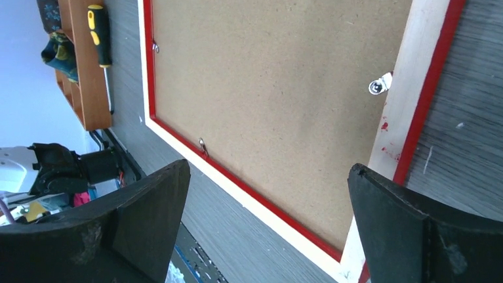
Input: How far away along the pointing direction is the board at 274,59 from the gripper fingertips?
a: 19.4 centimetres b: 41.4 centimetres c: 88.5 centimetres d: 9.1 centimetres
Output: d: 9.1 centimetres
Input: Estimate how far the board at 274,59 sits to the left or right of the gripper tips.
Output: 0.4 centimetres to the right
